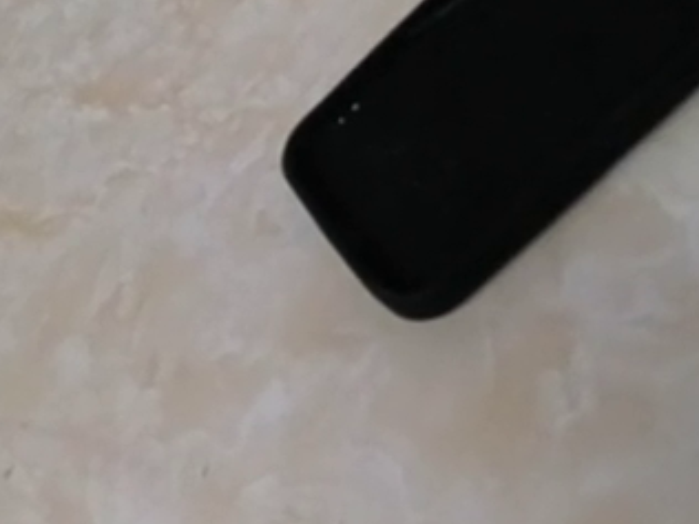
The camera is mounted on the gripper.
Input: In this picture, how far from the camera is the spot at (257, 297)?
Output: It's about 0.300 m away.
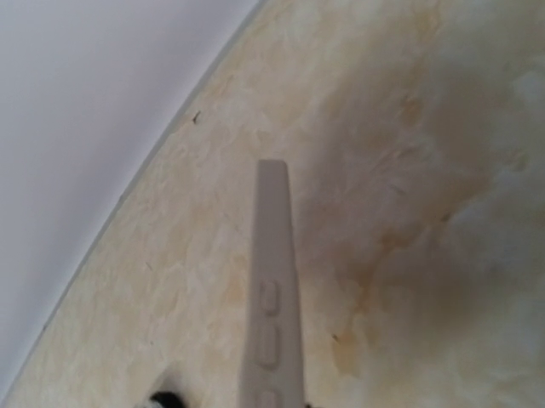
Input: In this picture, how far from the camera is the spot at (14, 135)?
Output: It's about 0.339 m away.
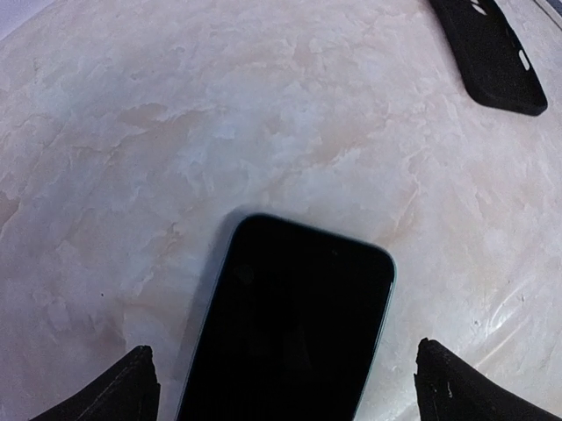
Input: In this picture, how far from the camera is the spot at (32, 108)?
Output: It's about 0.152 m away.
